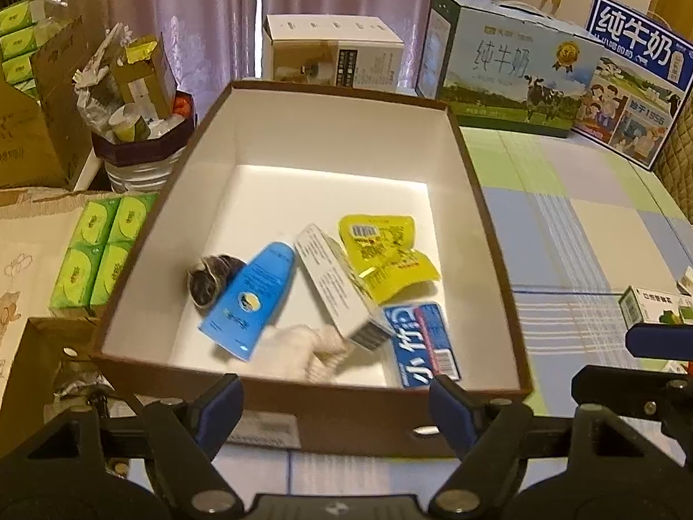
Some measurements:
### From the camera's view, does putting your hand on the left side of the blue hand cream tube and pushing move the blue hand cream tube toward the yellow pouch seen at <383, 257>?
yes

### When passing the yellow pouch over to the blue hand cream tube, does the object travel rightward in the photo?
no

### If this photo were printed and then turned round through a full circle, which side would the brown box seen at <23, 141> be on, left or right?
left

